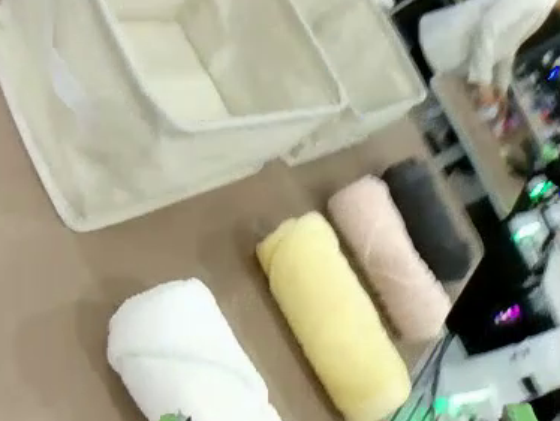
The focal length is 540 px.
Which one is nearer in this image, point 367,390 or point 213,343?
point 213,343

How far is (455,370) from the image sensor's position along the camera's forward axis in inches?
39.31

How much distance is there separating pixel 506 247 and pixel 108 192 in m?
1.723

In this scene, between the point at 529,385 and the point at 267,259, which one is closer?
the point at 267,259

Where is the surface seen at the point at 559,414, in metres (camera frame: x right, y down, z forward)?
(1.278, 0.922, 2.138)

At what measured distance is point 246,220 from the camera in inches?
21.98

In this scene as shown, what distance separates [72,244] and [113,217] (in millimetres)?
46

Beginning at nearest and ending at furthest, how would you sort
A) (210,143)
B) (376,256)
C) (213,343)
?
(213,343), (210,143), (376,256)

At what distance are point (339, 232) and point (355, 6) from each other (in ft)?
1.285

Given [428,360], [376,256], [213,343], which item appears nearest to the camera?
[213,343]

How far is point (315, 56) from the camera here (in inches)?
22.05

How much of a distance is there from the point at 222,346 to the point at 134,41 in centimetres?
35.3

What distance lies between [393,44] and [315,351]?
1.734 feet

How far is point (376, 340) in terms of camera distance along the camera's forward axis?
0.505m

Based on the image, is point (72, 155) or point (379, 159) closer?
point (72, 155)

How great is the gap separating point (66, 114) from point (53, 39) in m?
0.056

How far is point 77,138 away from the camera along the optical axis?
369 millimetres

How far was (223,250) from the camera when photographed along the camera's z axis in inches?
20.21

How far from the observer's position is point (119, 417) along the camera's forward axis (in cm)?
35.2

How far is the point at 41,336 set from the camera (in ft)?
1.108

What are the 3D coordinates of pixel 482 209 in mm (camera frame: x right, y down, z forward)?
(722, -15, 1851)

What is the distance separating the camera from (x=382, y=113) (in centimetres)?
67.9

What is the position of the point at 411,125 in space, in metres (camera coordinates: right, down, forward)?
(0.269, -0.181, 1.101)
